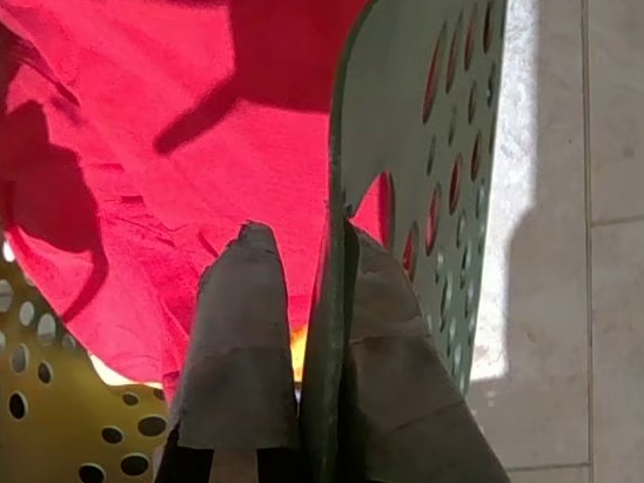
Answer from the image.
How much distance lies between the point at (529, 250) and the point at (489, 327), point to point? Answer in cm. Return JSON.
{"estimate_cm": 6.5}
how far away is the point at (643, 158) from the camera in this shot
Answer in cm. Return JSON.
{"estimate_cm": 51.4}
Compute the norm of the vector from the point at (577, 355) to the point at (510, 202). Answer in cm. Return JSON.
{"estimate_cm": 13.0}
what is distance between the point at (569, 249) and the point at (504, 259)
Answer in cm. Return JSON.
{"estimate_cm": 4.3}
